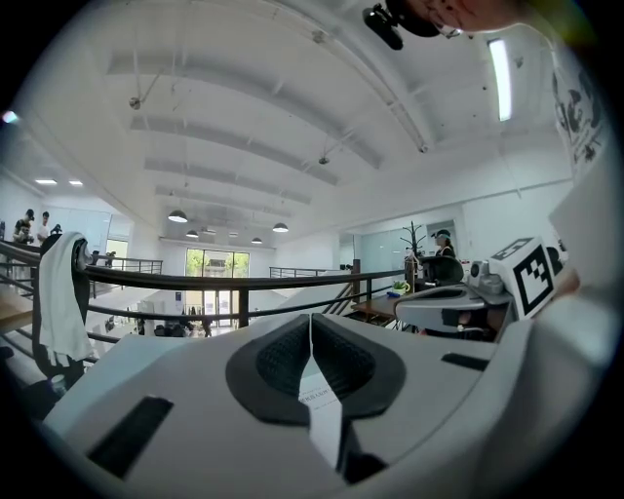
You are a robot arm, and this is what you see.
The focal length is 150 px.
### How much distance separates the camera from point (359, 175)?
I'd estimate 396.6 cm.

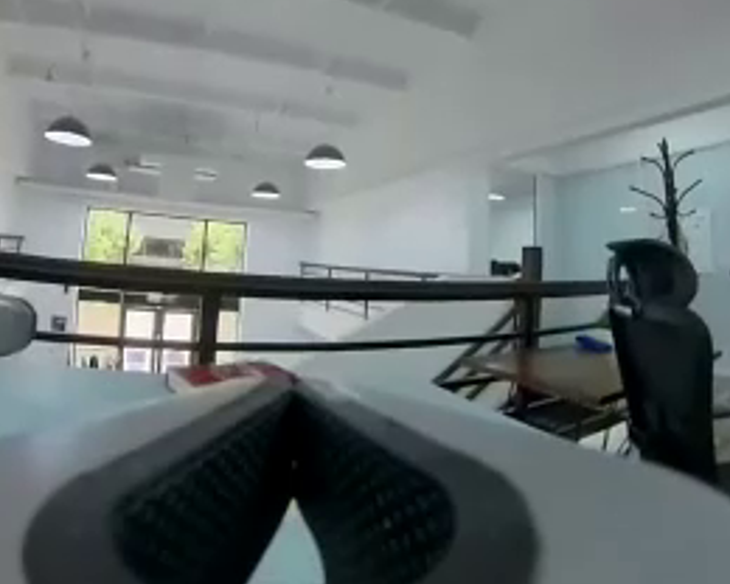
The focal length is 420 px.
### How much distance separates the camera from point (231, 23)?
I'd estimate 394.6 cm.

